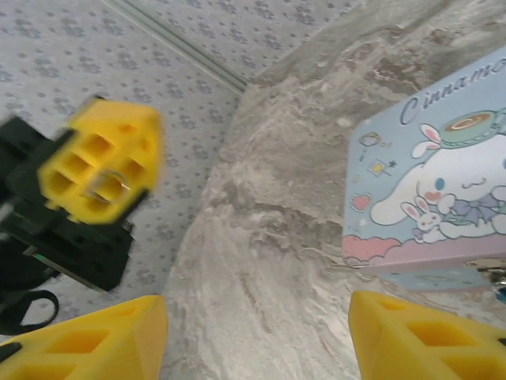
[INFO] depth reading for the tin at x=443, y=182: 17.9 cm.
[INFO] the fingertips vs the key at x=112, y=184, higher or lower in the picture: Lower.
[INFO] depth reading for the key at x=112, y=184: 11.9 cm.
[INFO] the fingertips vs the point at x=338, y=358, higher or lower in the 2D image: Higher.
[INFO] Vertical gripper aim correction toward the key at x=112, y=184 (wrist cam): Up.
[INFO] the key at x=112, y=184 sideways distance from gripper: Left: 5.6 cm.
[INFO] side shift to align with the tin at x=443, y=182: Right: 10.9 cm.
